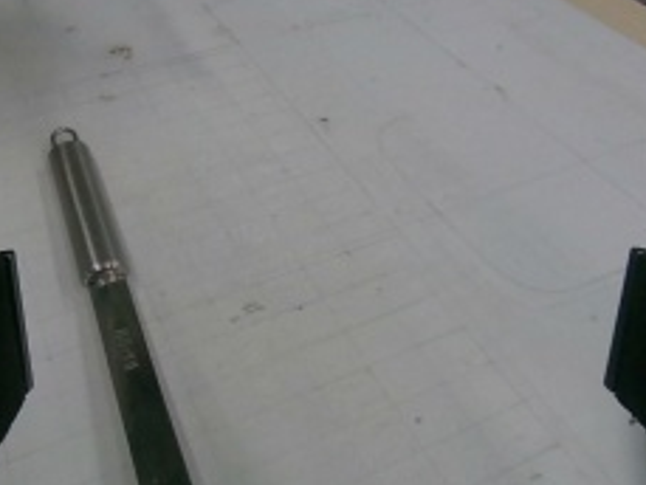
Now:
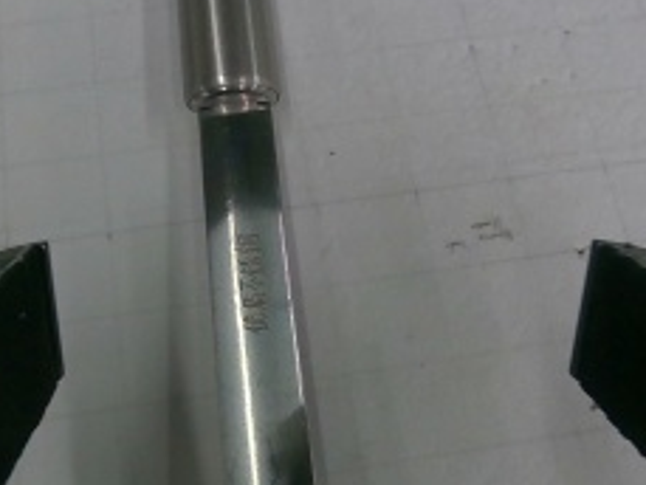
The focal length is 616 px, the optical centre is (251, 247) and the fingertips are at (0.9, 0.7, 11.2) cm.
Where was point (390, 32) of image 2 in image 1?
[184, 234]
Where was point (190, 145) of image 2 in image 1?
[87, 305]
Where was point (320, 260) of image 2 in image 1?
[165, 342]
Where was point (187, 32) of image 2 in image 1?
[75, 247]
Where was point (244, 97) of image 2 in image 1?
[110, 272]
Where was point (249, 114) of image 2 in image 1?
[115, 282]
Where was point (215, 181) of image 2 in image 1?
[102, 314]
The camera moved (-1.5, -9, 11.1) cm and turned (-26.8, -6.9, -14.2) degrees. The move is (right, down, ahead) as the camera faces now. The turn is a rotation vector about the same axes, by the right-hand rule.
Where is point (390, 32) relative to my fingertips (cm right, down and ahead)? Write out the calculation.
Same point in image 1: (184, 234)
Lens distortion: small
With the camera's turn undone = (184, 234) rotated by (26.8, 6.9, 14.2) degrees = (300, -86)
Shift in y = -86 - 32 = -118 px
Pixels from centre = -86 - 247 = -333 px
Depth = (focal length * move down - pixels from centre * move ahead) / shift = (616 * (-9) - (-333) * 11.1) / (-118) = (-5544 - (-3696.3)) / (-118) = -1847.7 / (-118) = 15.7 cm
Right of the camera = (x - centre x) * depth / focal length = (390 - 251) * 15.7 / 616 = 3.5 cm
Down from the camera = (y - centre y) * depth / focal length = (32 - 247) * 15.7 / 616 = -5.5 cm
Offset = (right, down, depth) - fingertips = (3.5, -5.5, 15.7) - (0.9, 0.7, 11.2) = (2.6, -6.2, 4.5) cm
Would the fingertips close on that exact spot? no
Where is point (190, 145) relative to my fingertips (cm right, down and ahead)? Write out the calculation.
Same point in image 1: (87, 305)
Lens distortion: small
With the camera's turn undone = (87, 305) rotated by (26.8, 6.9, 14.2) degrees = (183, -26)
Shift in y = -26 - 145 = -171 px
Pixels from centre = -26 - 247 = -273 px
Depth = (focal length * move down - pixels from centre * move ahead) / shift = (616 * (-9) - (-273) * 11.1) / (-171) = (-5544 - (-3030.3)) / (-171) = -2513.7 / (-171) = 14.7 cm
Right of the camera = (x - centre x) * depth / focal length = (190 - 251) * 14.7 / 616 = -1.5 cm
Down from the camera = (y - centre y) * depth / focal length = (145 - 247) * 14.7 / 616 = -2.4 cm
Offset = (right, down, depth) - fingertips = (-1.5, -2.4, 14.7) - (0.9, 0.7, 11.2) = (-2.4, -3.1, 3.5) cm
Would the fingertips close on that exact spot? no
